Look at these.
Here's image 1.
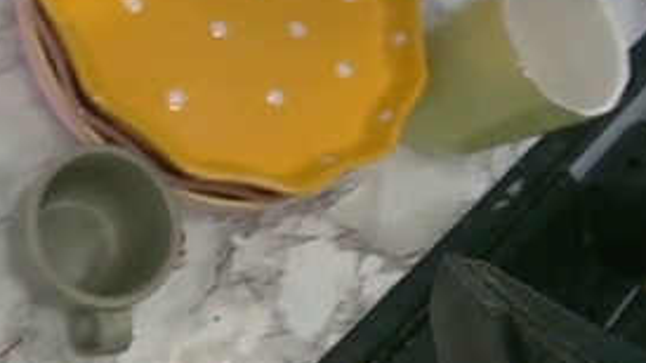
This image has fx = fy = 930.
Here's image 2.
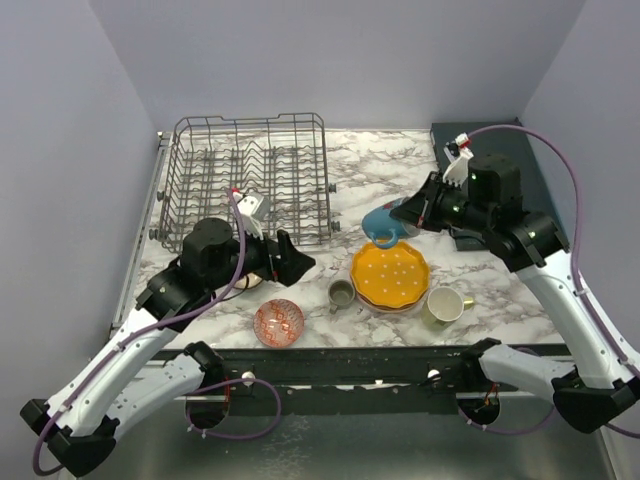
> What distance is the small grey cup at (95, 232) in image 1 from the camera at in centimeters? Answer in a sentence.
Seen from the camera, the small grey cup at (95, 232) in image 1 lies at a depth of 42.1 cm.
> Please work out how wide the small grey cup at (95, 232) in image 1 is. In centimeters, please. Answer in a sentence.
To fit around the small grey cup at (95, 232) in image 1, the fingers should spread 6.6 cm.
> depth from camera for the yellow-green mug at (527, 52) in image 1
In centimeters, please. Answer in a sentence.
Judging by eye, the yellow-green mug at (527, 52) in image 1 is 46.5 cm from the camera.
